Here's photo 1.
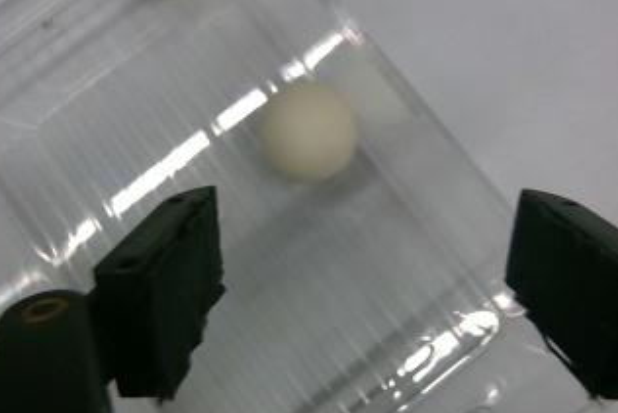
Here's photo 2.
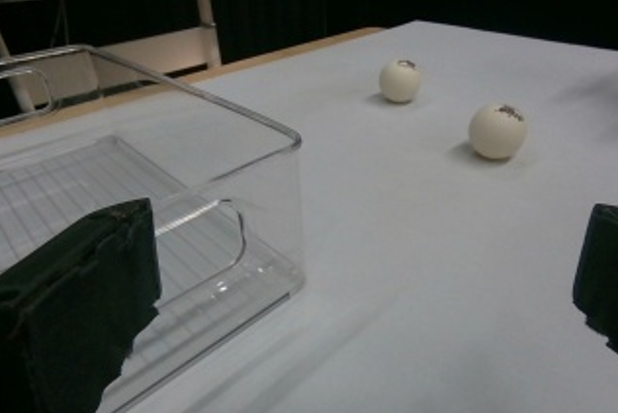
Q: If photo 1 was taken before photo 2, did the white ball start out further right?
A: No.
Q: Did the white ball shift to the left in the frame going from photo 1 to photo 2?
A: No.
